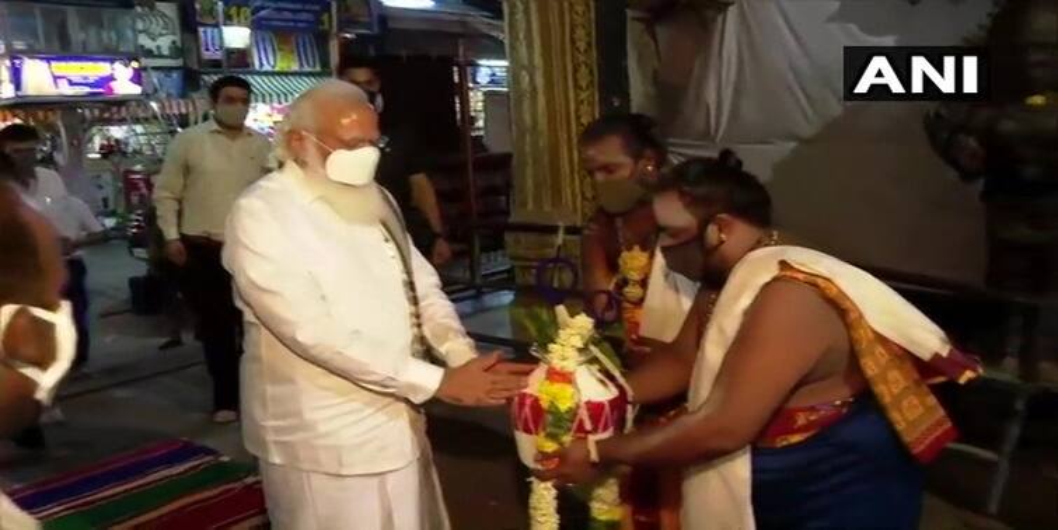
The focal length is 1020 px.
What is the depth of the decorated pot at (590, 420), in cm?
217.2
